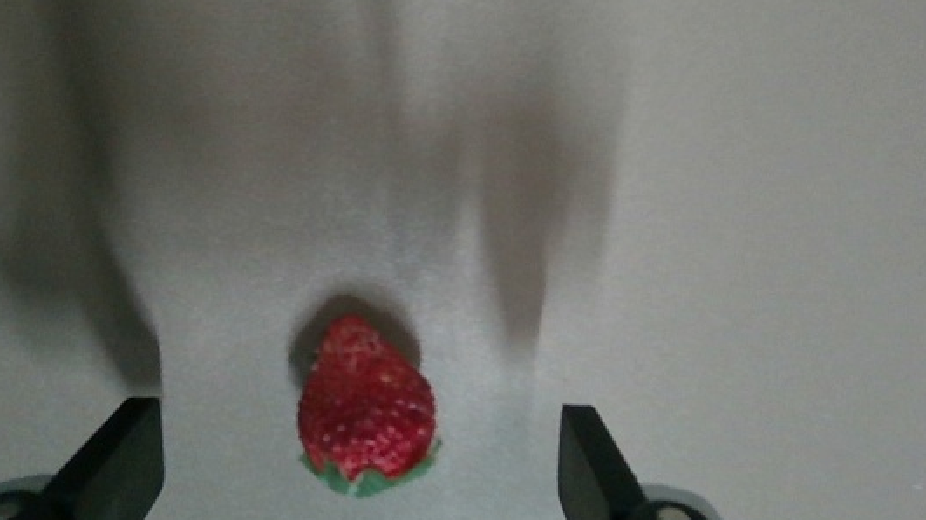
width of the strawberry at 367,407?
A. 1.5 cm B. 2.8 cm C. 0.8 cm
B. 2.8 cm

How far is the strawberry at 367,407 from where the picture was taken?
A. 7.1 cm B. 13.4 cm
B. 13.4 cm

